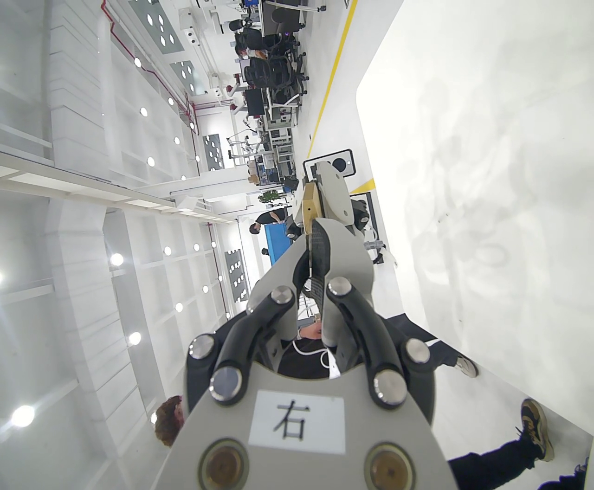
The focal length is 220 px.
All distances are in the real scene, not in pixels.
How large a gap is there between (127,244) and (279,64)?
367.2cm

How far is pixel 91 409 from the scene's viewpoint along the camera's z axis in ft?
8.192

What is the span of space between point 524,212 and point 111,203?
420.7 centimetres

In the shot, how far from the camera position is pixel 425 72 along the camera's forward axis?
32.2 cm

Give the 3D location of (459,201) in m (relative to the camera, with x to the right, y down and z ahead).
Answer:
(0.233, -0.050, 0.317)

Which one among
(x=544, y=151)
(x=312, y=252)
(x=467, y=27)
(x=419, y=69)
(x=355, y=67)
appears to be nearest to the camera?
(x=312, y=252)

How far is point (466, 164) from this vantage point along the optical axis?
0.291 m

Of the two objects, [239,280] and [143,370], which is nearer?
[143,370]

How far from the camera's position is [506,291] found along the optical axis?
0.271 metres

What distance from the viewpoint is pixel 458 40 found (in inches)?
10.01

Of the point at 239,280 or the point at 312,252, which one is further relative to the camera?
the point at 239,280

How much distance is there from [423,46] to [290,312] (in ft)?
1.389

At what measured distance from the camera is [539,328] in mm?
235

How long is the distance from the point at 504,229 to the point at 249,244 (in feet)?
20.065

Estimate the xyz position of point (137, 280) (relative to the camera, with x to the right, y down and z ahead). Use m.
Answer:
(-2.585, 0.730, 3.508)

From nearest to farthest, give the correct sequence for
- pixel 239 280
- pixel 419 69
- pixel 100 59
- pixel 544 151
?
pixel 544 151, pixel 419 69, pixel 100 59, pixel 239 280

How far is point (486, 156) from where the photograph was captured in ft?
0.852

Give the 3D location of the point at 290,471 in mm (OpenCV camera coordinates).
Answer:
(-2, 49, 44)

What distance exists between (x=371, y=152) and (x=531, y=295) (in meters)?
0.420

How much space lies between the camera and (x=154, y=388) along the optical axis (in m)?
3.424

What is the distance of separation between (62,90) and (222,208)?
3.856 meters

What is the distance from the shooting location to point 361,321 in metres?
0.075
